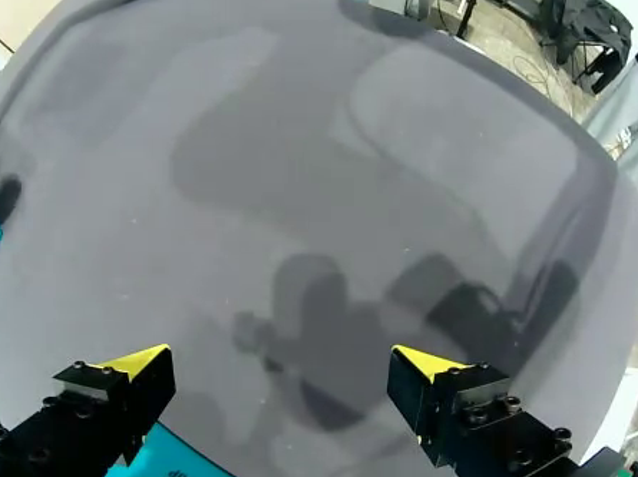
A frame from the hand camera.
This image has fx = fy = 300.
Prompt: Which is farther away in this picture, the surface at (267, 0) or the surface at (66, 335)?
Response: the surface at (267, 0)

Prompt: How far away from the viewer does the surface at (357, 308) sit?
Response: about 28.3 cm

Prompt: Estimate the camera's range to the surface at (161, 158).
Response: about 32.1 cm

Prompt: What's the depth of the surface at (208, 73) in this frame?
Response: about 34.6 cm

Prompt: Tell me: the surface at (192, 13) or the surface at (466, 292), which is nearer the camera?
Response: the surface at (466, 292)

